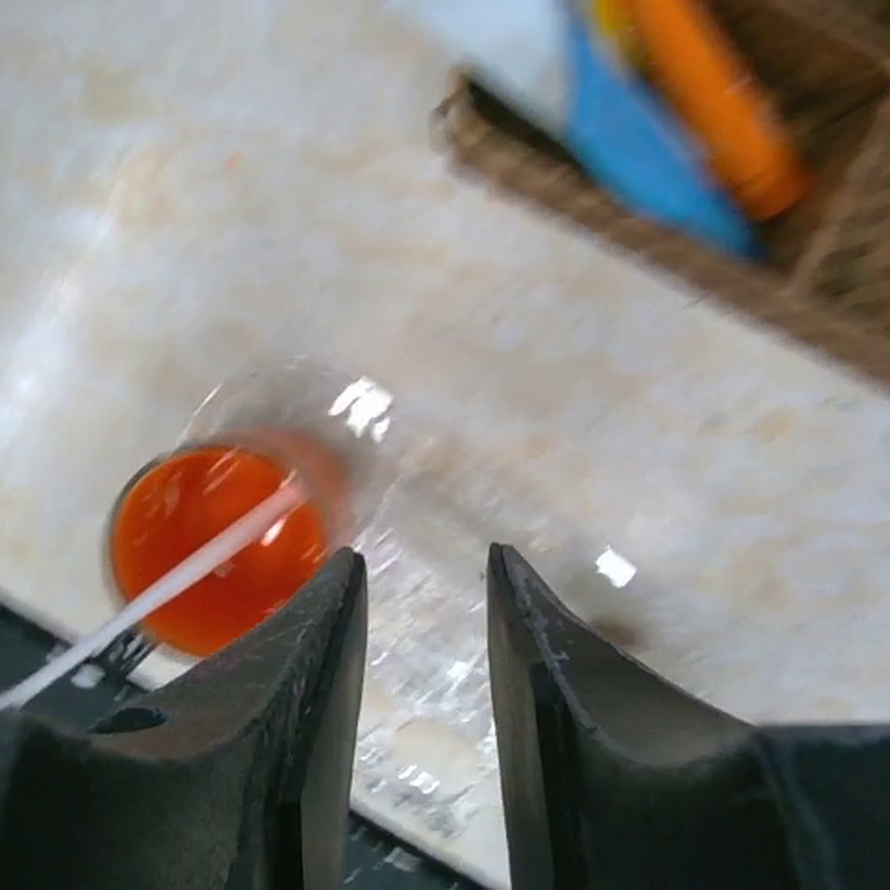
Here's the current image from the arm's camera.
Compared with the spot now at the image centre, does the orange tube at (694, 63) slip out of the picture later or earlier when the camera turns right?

Later

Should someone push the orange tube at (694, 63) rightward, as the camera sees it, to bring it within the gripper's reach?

No

